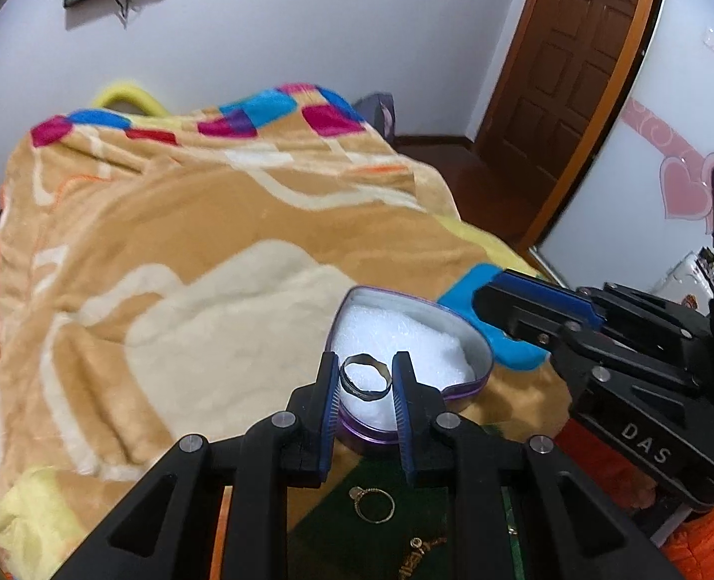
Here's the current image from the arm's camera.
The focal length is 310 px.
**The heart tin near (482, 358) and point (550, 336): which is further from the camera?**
The heart tin near (482, 358)

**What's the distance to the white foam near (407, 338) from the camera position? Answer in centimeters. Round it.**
18 cm

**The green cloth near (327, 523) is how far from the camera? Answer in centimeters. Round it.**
12 cm

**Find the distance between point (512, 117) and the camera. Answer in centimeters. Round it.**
151 cm

